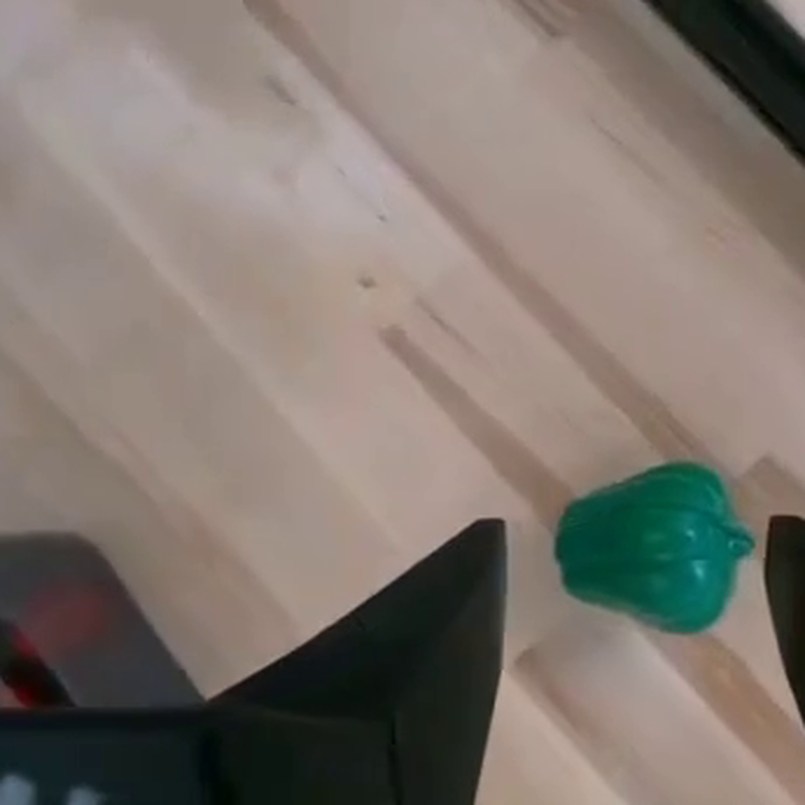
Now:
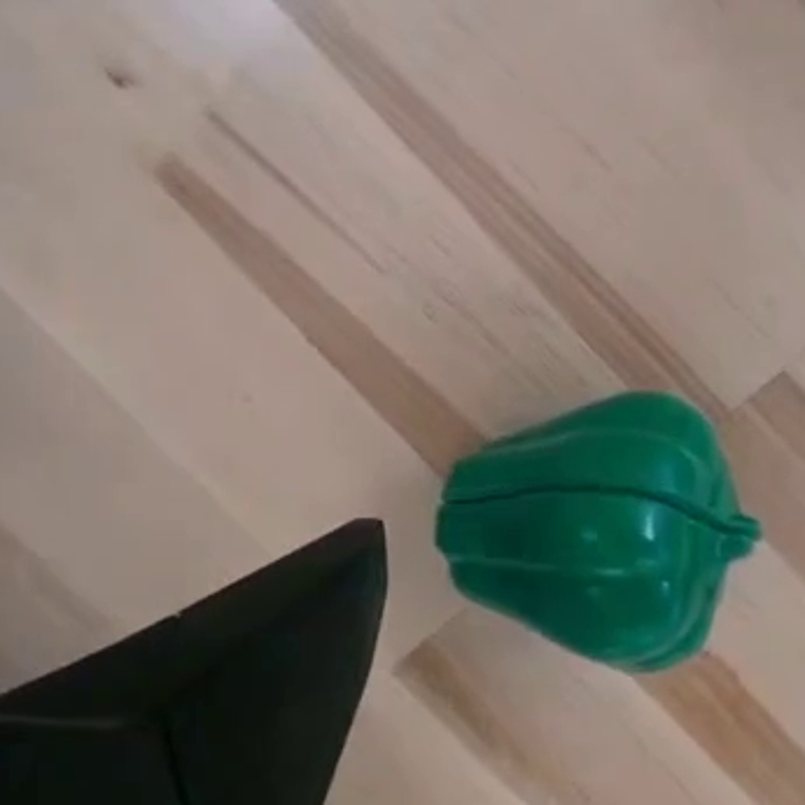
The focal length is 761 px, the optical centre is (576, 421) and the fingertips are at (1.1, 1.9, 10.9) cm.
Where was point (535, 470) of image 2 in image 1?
[619, 502]
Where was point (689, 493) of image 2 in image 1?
[711, 509]
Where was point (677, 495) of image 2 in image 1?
[705, 508]
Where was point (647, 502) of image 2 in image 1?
[687, 514]
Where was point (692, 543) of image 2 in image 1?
[715, 540]
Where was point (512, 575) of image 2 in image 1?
[604, 568]
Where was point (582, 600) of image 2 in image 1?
[649, 577]
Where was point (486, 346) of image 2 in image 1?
[581, 441]
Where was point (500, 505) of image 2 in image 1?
[594, 525]
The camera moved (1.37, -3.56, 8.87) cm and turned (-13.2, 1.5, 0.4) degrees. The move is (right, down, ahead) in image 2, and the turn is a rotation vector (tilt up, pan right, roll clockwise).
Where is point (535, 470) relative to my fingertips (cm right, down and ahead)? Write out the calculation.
Same point in image 1: (619, 502)
Lens distortion: small
With the camera's turn undone = (619, 502) rotated by (13.2, -1.5, -0.4) degrees = (599, 326)
Shift in y = 326 - 470 = -144 px
Pixels from centre = 326 - 421 = -95 px
Depth = (focal length · move down - pixels from centre · move ahead) / shift = (761 · (-3.56) - (-95) · 8.87) / (-144) = (-2709.16 - (-842.65)) / (-144) = -1866.51 / (-144) = 13.0 cm
Right of the camera = (x - centre x) · depth / focal length = (535 - 576) · 13.0 / 761 = -0.7 cm
Down from the camera = (y - centre y) · depth / focal length = (470 - 421) · 13.0 / 761 = 0.8 cm
From the fingertips = (right, down, depth) - fingertips = (-0.7, 0.8, 13.0) - (1.1, 1.9, 10.9) = (-1.8, -1.1, 2.1) cm
Would closing now pinch that exact spot? no
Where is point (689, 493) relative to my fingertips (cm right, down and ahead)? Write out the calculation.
Same point in image 1: (711, 509)
Lens distortion: small
With the camera's turn undone = (711, 509) rotated by (13.2, -1.5, -0.4) degrees = (690, 332)
Shift in y = 332 - 493 = -161 px
Pixels from centre = 332 - 421 = -89 px
Depth = (focal length · move down - pixels from centre · move ahead) / shift = (761 · (-3.56) - (-89) · 8.87) / (-161) = (-2709.16 - (-789.43)) / (-161) = -1919.73 / (-161) = 11.9 cm
Right of the camera = (x - centre x) · depth / focal length = (689 - 576) · 11.9 / 761 = 1.8 cm
Down from the camera = (y - centre y) · depth / focal length = (493 - 421) · 11.9 / 761 = 1.1 cm
From the fingertips = (right, down, depth) - fingertips = (1.8, 1.1, 11.9) - (1.1, 1.9, 10.9) = (0.7, -0.8, 1.0) cm
Would closing now pinch that exact spot? maybe
